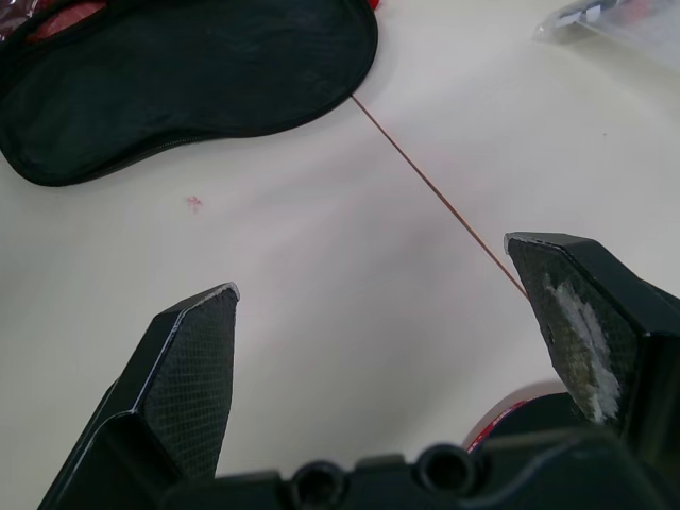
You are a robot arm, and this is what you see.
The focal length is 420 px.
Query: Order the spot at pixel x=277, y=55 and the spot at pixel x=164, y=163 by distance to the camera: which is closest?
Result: spot at pixel x=164, y=163
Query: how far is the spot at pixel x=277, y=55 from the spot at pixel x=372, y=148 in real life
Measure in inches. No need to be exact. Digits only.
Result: 4
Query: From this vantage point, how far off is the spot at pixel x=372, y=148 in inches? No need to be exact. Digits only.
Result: 11
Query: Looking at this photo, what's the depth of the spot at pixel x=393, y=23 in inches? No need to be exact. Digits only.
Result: 14
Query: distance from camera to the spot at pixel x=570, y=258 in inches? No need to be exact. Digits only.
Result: 3
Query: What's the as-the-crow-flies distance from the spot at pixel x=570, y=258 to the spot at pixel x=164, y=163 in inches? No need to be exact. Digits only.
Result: 10
